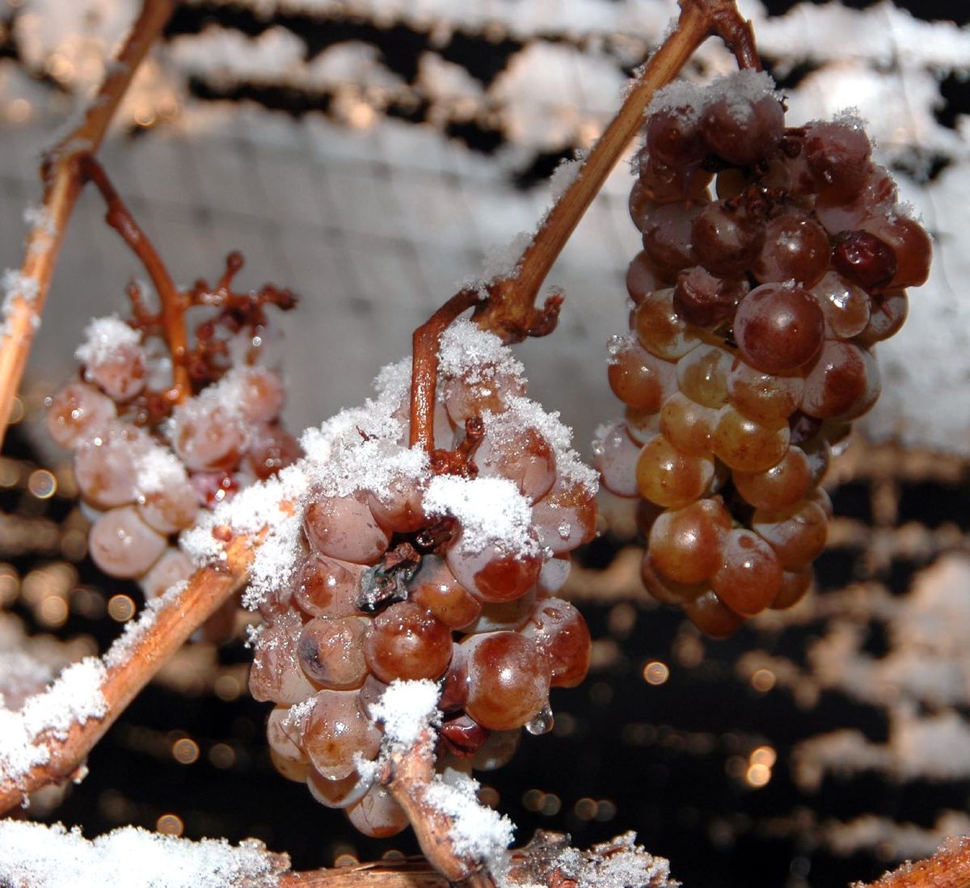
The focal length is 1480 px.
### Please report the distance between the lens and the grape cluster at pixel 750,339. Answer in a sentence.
The grape cluster at pixel 750,339 is at a depth of 0.224 metres.

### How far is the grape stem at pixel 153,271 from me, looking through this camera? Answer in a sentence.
In this image, the depth of the grape stem at pixel 153,271 is roughly 0.276 metres.

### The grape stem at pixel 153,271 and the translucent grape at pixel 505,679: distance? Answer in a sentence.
The translucent grape at pixel 505,679 lies at a distance from the grape stem at pixel 153,271 of about 0.112 metres.

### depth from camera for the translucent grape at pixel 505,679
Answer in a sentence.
From where the picture was taken, the translucent grape at pixel 505,679 is about 0.212 metres away.

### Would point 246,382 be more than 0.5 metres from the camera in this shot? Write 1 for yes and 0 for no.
0

